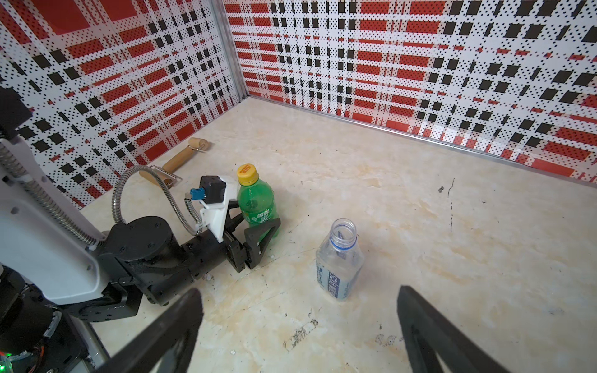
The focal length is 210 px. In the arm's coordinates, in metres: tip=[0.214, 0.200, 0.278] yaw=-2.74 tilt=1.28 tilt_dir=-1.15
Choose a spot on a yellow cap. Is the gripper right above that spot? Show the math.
Yellow cap: pixel (247, 174)
Spot straight below the gripper: below the image
Error right in the image ≈ -0.091 m
Error up in the image ≈ 0.206 m
Image right, in the arm's axes = (cos(yaw), sin(yaw)) = (cos(-2.74), sin(-2.74)) = (-0.920, -0.391)
Image up, in the arm's axes = (-sin(yaw), cos(yaw)) = (0.391, -0.920)
Move = error right × image right + error up × image up = -0.091 × (-0.920, -0.391) + 0.206 × (0.391, -0.920) = (0.164, -0.154) m
Goal = tip + move = (0.214, 0.200) + (0.164, -0.154) = (0.378, 0.046) m
Length of the move = √(0.164² + (-0.154)²) = 0.225 m
Lined up (within 0.02 m)? 0.225 ≥ 0.02, so no
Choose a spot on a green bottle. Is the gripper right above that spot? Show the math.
Green bottle: pixel (257, 203)
Spot straight below the gripper: below the image
Error right in the image ≈ -0.087 m
Error up in the image ≈ 0.195 m
Image right, in the arm's axes = (cos(yaw), sin(yaw)) = (cos(-2.74), sin(-2.74)) = (-0.920, -0.391)
Image up, in the arm's axes = (-sin(yaw), cos(yaw)) = (0.391, -0.920)
Move = error right × image right + error up × image up = -0.087 × (-0.920, -0.391) + 0.195 × (0.391, -0.920) = (0.156, -0.145) m
Goal = tip + move = (0.214, 0.200) + (0.156, -0.145) = (0.370, 0.055) m
Length of the move = √(0.156² + (-0.145)²) = 0.213 m
Lined up (within 0.02 m)? 0.213 ≥ 0.02, so no
